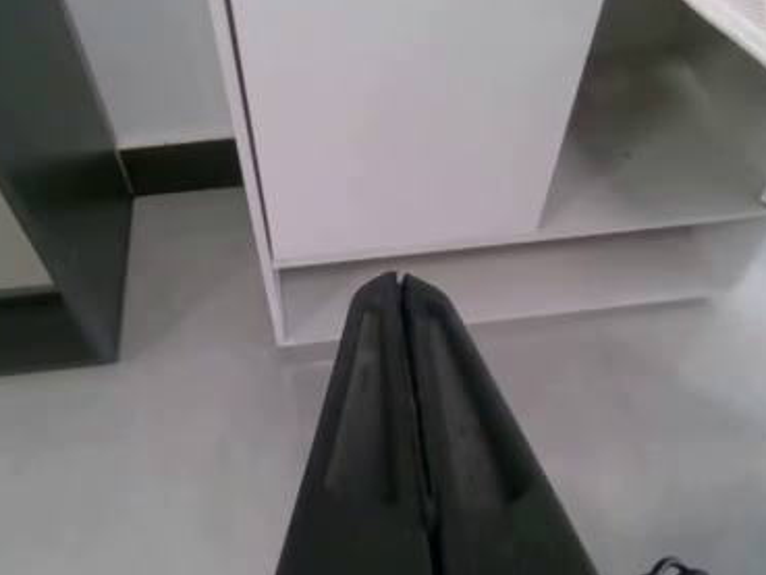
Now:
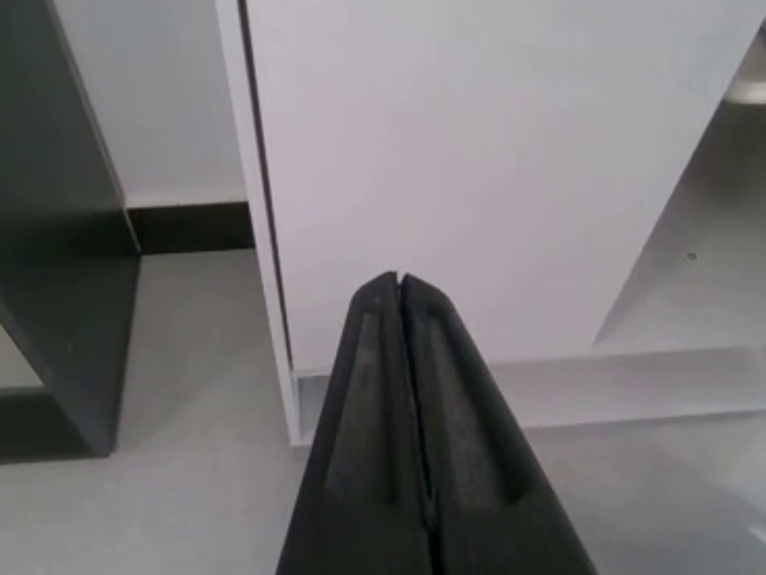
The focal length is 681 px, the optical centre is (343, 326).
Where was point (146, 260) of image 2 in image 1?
[138, 202]
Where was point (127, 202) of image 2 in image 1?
[119, 144]
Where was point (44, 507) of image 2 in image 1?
[57, 410]
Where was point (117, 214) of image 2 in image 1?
[110, 155]
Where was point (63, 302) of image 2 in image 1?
[68, 213]
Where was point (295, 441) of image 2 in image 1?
[281, 341]
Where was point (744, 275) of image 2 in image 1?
[672, 167]
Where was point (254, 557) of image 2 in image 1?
[249, 440]
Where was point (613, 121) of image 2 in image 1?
out of view
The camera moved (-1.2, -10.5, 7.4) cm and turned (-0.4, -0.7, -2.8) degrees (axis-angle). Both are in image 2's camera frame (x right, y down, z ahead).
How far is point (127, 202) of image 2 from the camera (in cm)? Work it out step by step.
In image 1: (119, 144)
Lens distortion: small
Without the rotation = (119, 144) rotated by (0.4, 0.7, 2.8) degrees = (137, 129)
Parallax in y = 129 - 202 = -73 px
Pixels from centre = 129 - 326 = -197 px
Depth = (focal length × move down - pixels from centre × move ahead) / parallax = (681 × (-10.5) - (-197) × 7.4) / (-73) = (-7150.5 - (-1457.8)) / (-73) = -5692.7 / (-73) = 78.0 cm
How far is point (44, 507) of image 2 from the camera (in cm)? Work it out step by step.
In image 1: (57, 410)
Lens distortion: small
Without the rotation = (57, 410) rotated by (0.4, 0.7, 2.8) degrees = (63, 391)
Parallax in y = 391 - 507 = -116 px
Pixels from centre = 391 - 326 = 65 px
Depth = (focal length × move down - pixels from centre × move ahead) / parallax = (681 × (-10.5) - 65 × 7.4) / (-116) = (-7150.5 - 481) / (-116) = -7631.5 / (-116) = 65.8 cm
